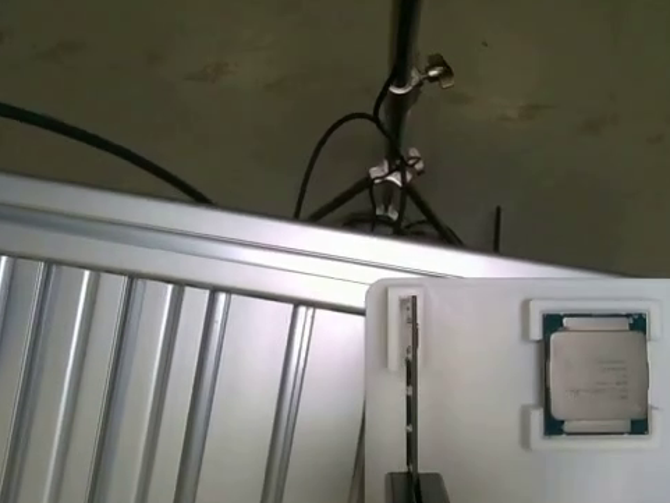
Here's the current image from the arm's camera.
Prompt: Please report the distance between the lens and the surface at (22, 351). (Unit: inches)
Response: 10.3 in

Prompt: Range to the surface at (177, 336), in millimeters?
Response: 258 mm

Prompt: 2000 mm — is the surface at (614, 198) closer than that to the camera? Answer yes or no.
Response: Yes

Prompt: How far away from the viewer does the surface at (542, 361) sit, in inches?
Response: 9.3 in

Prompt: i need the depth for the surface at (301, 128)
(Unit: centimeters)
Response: 115.3 cm

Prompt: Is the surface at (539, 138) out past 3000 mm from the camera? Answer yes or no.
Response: No

